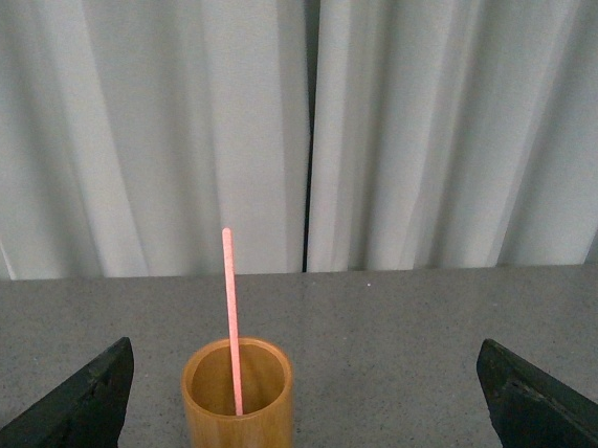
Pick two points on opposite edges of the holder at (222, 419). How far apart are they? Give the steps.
Real span ≈ 7.3 cm
Endpoints: (186, 419), (291, 419)
Span in pixels = 291 − 186 = 105 px
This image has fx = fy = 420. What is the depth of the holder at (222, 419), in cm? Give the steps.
Distance = focal length × real span / span in pixels = 420 × 7.3 / 105 = 29.2 cm
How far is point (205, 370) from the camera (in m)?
0.326
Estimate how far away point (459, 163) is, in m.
0.627
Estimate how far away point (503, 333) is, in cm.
52.8
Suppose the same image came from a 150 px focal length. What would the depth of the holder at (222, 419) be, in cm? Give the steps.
Distance = focal length × real span / span in pixels = 150 × 7.3 / 105 = 10.4 cm
